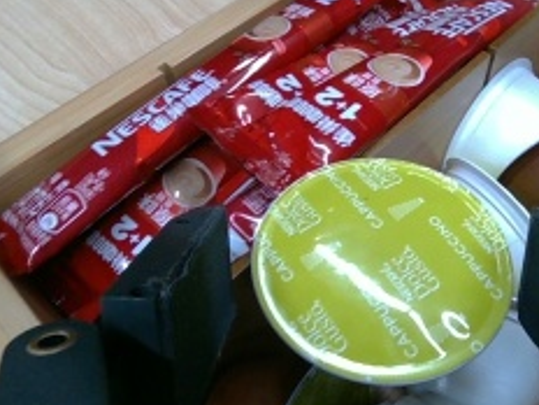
Tell me how wide the green-lidded capsule is. -> 1.8 inches
Can you see whether the red sachets or the green-lidded capsule is farther from the camera? -> the red sachets
